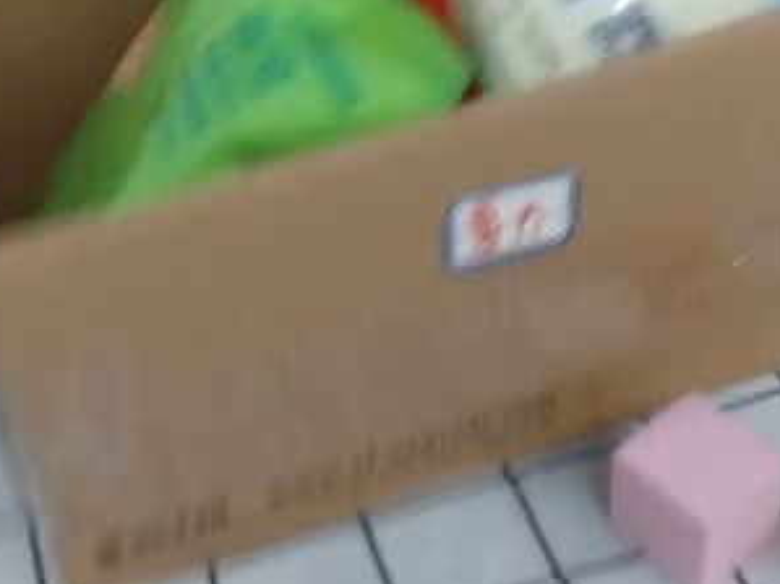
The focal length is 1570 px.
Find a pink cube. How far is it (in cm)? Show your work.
Pixel: (697, 494)
Edges: (635, 428), (759, 551)
Apparent size = √((759 - 635)² + (551 - 428)²) = 175 px
Physical size ≈ 4.9 cm
Depth = focal length × physical size / apparent size = 1570 × 4.9 / 175 = 44.0 cm
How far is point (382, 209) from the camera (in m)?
0.40
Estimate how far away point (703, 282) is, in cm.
46.7
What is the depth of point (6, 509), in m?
0.50
